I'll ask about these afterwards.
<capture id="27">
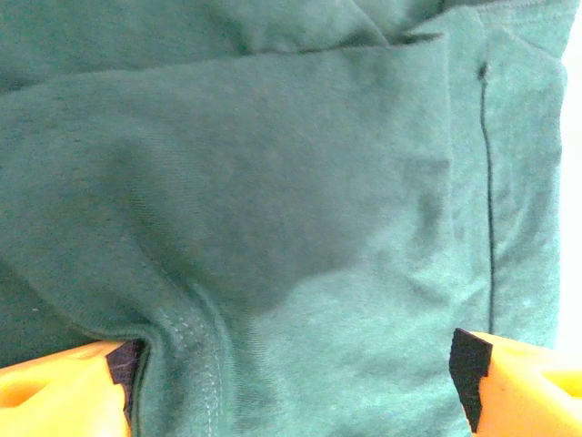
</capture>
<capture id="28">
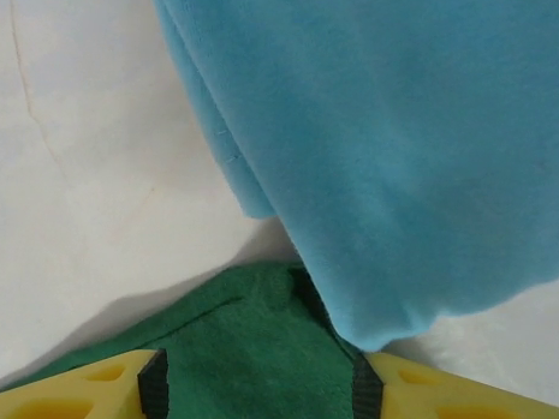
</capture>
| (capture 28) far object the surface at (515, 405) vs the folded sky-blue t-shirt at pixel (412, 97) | the folded sky-blue t-shirt at pixel (412, 97) |
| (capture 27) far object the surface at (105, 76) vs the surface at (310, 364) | the surface at (310, 364) |
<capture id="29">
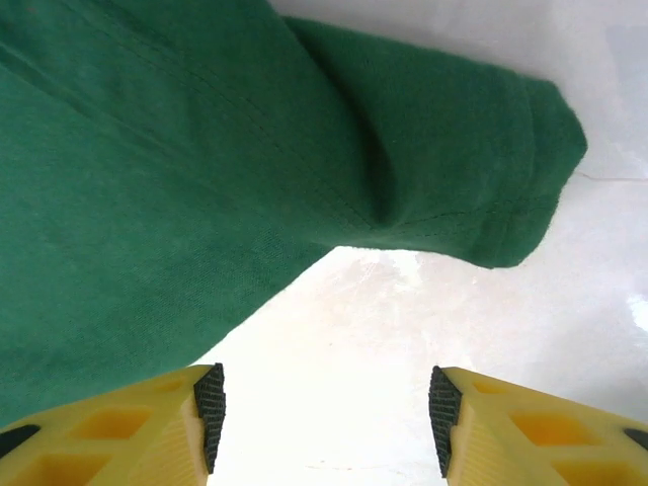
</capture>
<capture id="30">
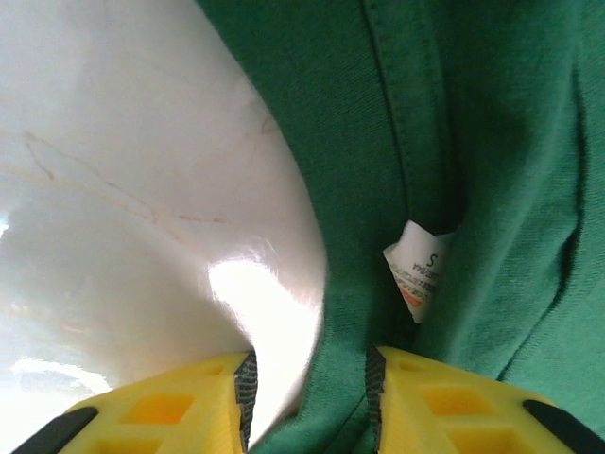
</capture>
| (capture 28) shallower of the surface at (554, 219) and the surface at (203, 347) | the surface at (554, 219) |
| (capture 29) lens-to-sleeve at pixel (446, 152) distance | 0.085 meters |
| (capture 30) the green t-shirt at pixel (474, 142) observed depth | 0.071 meters |
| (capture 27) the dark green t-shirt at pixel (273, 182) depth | 0.108 meters |
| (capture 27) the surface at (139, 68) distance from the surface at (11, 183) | 0.040 meters |
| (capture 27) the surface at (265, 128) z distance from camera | 0.106 meters |
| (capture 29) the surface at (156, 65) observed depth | 0.095 meters |
